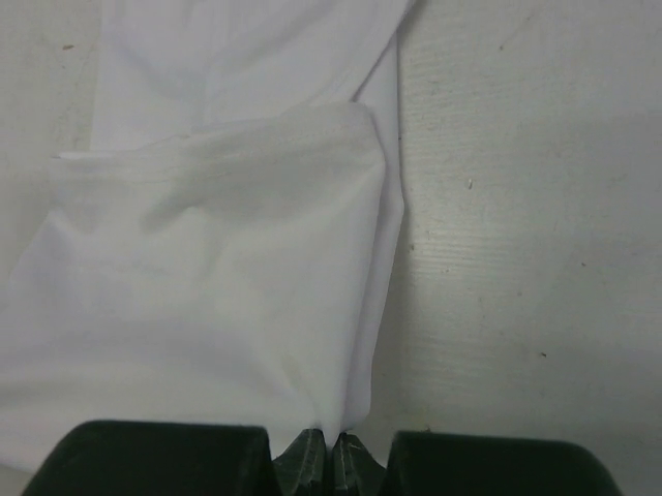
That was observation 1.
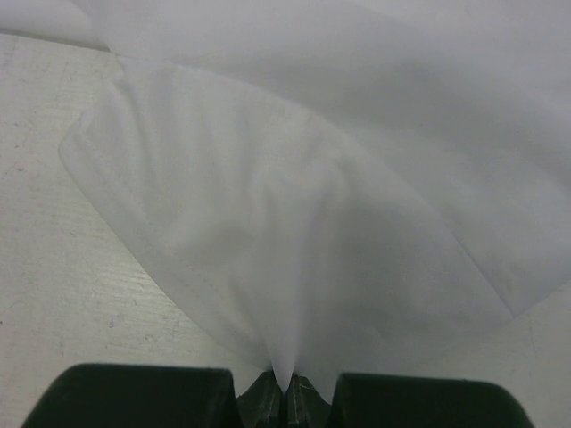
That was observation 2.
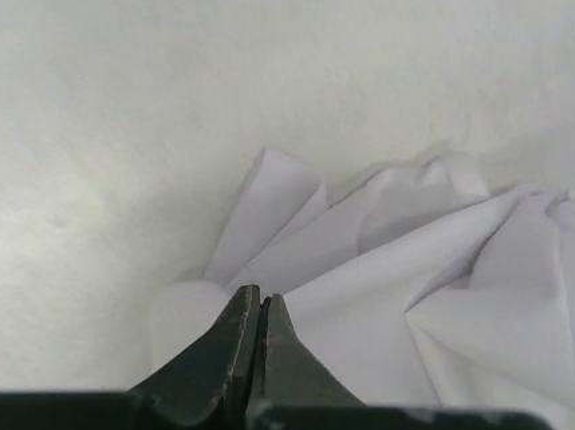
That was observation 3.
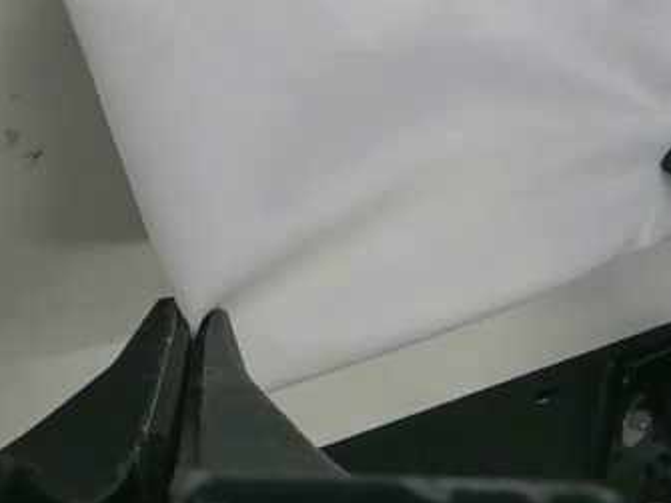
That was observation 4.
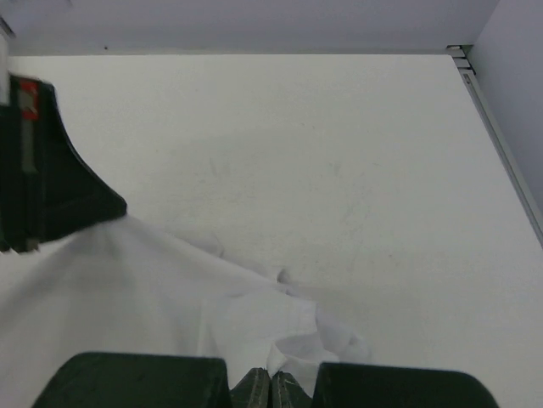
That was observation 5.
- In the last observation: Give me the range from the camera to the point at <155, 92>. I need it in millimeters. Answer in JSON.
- {"answer_mm": 454}
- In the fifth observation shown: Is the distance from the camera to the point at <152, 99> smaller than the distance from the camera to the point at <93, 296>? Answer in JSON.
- {"answer": false}
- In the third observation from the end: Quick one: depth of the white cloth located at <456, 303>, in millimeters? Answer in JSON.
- {"answer_mm": 276}
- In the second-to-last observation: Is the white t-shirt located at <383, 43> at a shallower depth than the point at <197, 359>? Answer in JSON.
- {"answer": false}
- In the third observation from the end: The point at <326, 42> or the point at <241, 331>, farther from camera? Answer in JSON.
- {"answer": "point at <326, 42>"}
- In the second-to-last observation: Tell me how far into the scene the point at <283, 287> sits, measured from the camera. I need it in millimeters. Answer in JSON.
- {"answer_mm": 167}
